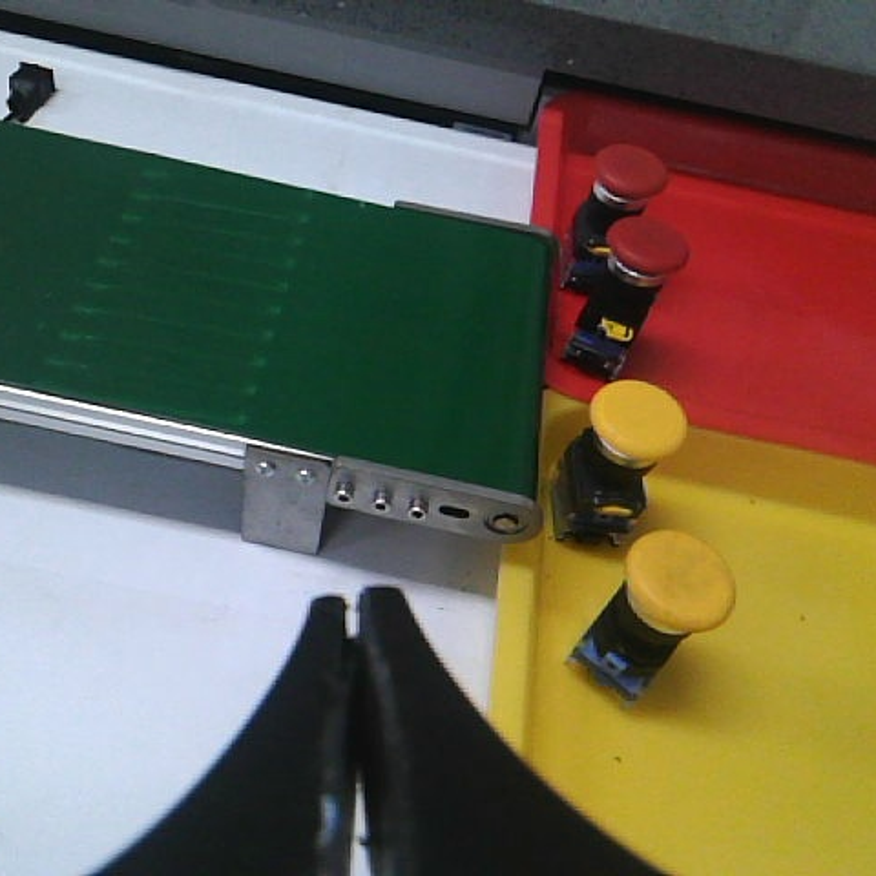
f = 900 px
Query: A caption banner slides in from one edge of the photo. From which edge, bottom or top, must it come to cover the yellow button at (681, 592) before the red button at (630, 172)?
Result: bottom
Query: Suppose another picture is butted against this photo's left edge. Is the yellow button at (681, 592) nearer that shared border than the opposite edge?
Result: no
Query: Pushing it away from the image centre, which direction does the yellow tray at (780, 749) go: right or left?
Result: right
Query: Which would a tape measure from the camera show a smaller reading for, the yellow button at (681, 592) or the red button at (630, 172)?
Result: the yellow button
